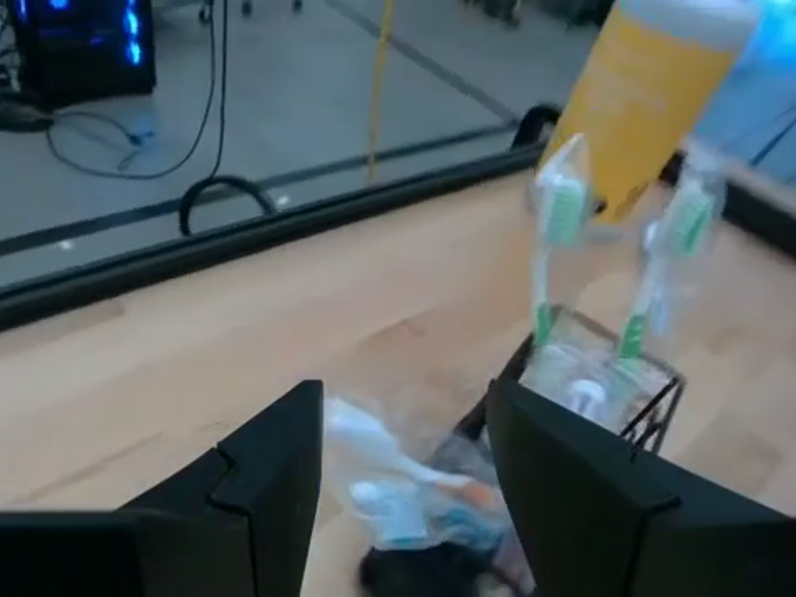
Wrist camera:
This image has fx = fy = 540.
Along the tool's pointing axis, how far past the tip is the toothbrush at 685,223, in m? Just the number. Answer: 0.125
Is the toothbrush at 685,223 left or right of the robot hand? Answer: right
